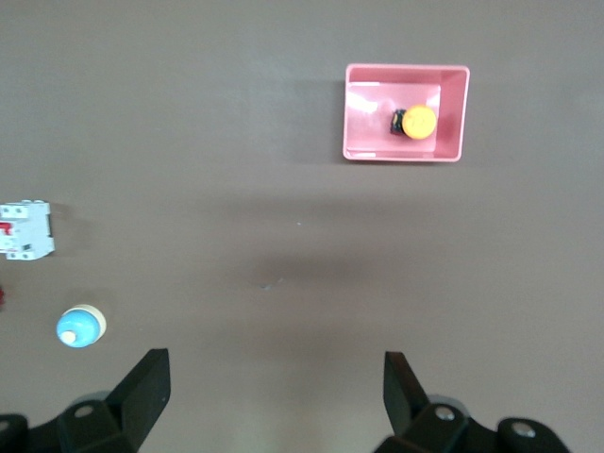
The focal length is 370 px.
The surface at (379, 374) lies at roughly 0.593 metres from the camera.
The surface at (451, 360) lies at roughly 0.587 metres from the camera.
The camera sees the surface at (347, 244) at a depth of 0.543 metres.
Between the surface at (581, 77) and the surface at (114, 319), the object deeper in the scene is the surface at (114, 319).
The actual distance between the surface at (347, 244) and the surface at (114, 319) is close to 0.384 metres.
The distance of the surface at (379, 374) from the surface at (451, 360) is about 0.118 metres.
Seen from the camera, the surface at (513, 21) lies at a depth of 0.474 metres.
